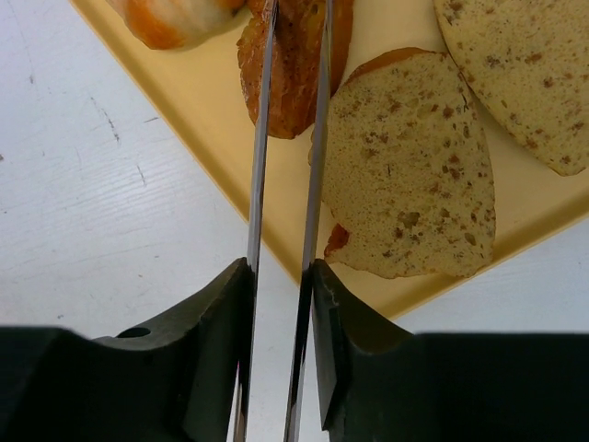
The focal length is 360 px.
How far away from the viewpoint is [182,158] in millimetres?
238

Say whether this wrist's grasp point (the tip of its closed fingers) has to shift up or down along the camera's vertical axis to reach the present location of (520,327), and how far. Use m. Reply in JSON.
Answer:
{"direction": "down", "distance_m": 0.044}

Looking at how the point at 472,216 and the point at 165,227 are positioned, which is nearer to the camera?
the point at 472,216

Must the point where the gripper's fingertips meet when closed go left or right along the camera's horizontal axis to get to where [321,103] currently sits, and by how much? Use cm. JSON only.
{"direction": "right", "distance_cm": 1.9}

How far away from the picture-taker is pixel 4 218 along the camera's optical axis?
29.8cm

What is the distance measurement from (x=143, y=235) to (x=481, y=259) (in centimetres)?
22.4

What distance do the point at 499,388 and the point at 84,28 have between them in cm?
28.5

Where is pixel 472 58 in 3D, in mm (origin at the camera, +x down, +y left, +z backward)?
(-74, -78, -157)

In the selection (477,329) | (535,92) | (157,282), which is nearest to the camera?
(535,92)

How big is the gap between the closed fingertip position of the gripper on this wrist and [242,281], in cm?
2.4

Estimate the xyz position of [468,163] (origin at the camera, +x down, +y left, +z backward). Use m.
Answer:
(-0.030, -0.083, -0.170)

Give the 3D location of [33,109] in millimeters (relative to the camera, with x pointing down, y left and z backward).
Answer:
(-84, 188, -256)

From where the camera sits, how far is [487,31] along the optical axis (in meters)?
0.152

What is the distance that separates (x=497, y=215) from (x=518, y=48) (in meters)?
0.084

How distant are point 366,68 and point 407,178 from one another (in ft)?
0.186

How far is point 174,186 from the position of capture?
0.808 feet

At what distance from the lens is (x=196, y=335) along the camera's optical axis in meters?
0.073

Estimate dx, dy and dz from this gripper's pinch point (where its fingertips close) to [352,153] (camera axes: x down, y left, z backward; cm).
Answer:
(-5.4, -3.5, -3.3)

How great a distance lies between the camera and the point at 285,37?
170 millimetres

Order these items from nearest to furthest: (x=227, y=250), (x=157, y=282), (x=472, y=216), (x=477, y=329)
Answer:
(x=472, y=216) < (x=477, y=329) < (x=227, y=250) < (x=157, y=282)

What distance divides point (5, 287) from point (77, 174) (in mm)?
153

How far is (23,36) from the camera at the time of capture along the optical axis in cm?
24.0

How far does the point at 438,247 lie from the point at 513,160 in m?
0.059

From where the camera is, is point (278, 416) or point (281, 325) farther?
point (278, 416)

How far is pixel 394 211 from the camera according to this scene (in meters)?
0.186

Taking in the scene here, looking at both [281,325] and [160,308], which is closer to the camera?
[281,325]

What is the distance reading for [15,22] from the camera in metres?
0.238
